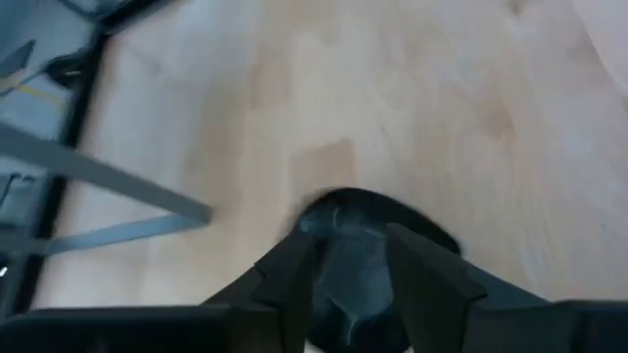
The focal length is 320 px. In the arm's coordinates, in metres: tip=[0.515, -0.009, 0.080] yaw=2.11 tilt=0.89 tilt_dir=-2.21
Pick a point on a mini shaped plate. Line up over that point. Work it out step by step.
Mini shaped plate: pixel (362, 257)
Where the gripper would land: (394, 269)
Error right in the image ≈ -0.011 m
Error up in the image ≈ 0.004 m
Image right, in the arm's axes = (cos(yaw), sin(yaw)) = (cos(2.11), sin(2.11)) = (-0.513, 0.858)
Image up, in the arm's axes = (-sin(yaw), cos(yaw)) = (-0.858, -0.513)
Move = error right * image right + error up * image up = -0.011 * (-0.513, 0.858) + 0.004 * (-0.858, -0.513) = (0.002, -0.011) m
Target = tip + move = (0.515, -0.009) + (0.002, -0.011) = (0.517, -0.020) m
Distance to move = sqrt(0.002^2 + (-0.011)^2) = 0.011 m
Lined up already (within 0.02 m)? 0.011 < 0.02, so yes
